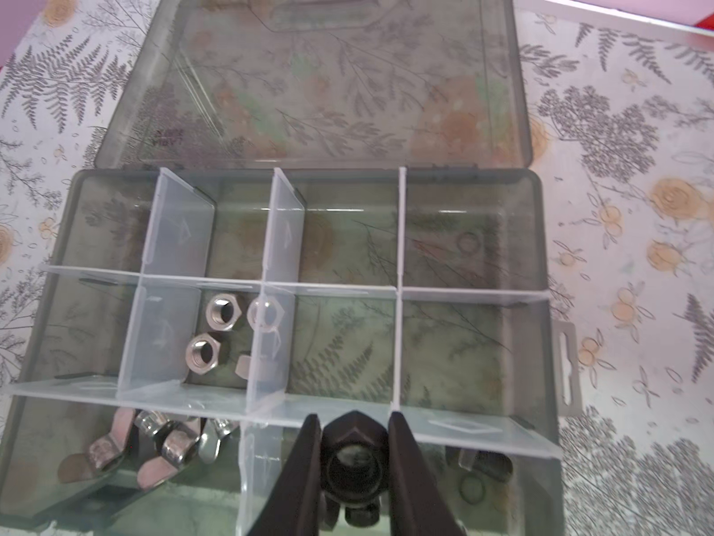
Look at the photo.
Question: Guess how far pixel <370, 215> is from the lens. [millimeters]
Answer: Looks like 222 millimeters.

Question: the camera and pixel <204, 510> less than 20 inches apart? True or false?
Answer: true

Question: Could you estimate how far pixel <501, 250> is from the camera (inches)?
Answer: 8.2 inches from the camera.

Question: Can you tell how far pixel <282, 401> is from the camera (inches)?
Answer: Roughly 7.3 inches.

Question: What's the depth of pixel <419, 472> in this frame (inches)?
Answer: I'd estimate 2.8 inches.

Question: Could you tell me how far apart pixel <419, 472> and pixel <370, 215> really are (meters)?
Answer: Close to 0.171 meters.

